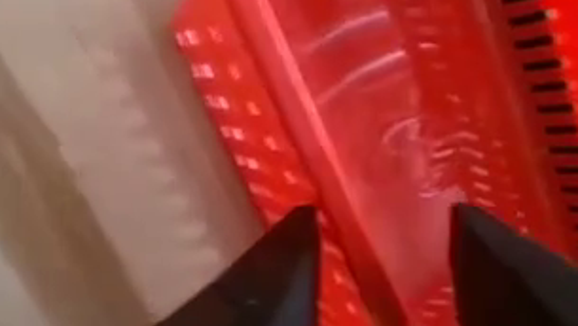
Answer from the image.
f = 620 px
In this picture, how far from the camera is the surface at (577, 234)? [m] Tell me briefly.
Maybe 0.189 m.
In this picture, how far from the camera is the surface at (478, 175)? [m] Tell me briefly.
Maybe 0.185 m.
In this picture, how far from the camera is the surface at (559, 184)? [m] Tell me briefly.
Maybe 0.186 m.
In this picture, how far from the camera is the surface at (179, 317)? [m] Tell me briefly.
Maybe 0.067 m.
